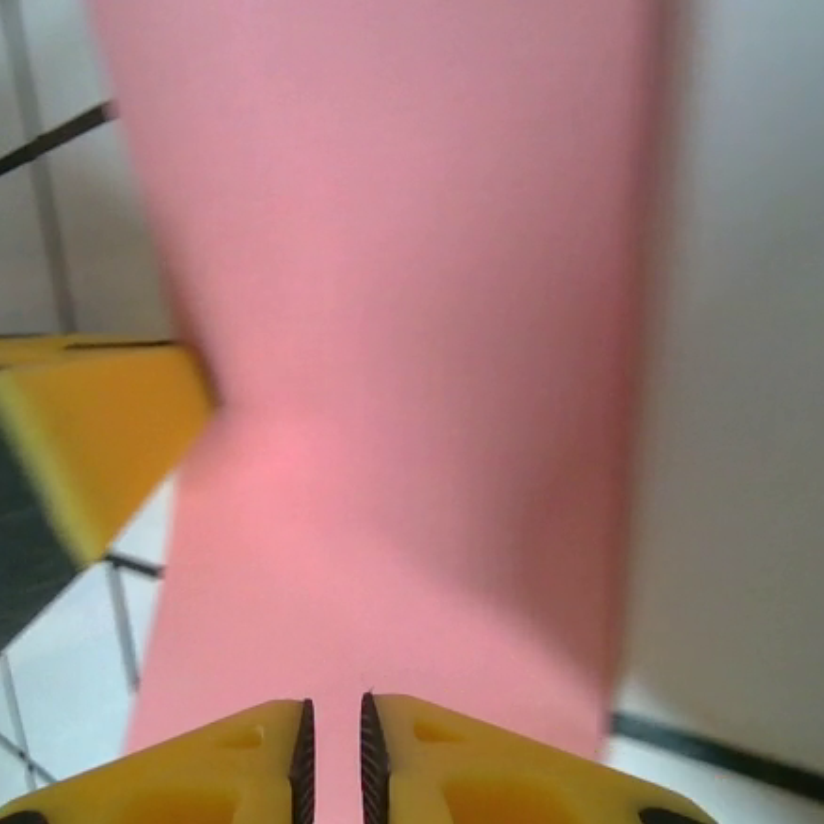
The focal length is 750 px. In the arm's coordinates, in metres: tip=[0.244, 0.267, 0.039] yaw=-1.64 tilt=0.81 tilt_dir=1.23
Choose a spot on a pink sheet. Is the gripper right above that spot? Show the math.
Pink sheet: at (392, 187)
Going straight down, the gripper lands at: (473, 649)
Error right in the image ≈ -0.015 m
Error up in the image ≈ 0.067 m
Image right, in the arm's axes = (cos(yaw), sin(yaw)) = (cos(-1.64), sin(-1.64)) = (-0.069, -0.998)
Image up, in the arm's axes = (-sin(yaw), cos(yaw)) = (0.998, -0.069)
Move = error right * image right + error up * image up = -0.015 * (-0.069, -0.998) + 0.067 * (0.998, -0.069) = (0.068, 0.010) m
Goal = tip + move = (0.244, 0.267) + (0.068, 0.010) = (0.312, 0.277) m
Distance to move = sqrt(0.068^2 + 0.010^2) = 0.069 m
Lined up (within 0.02 m)? 0.069 >= 0.02, so no
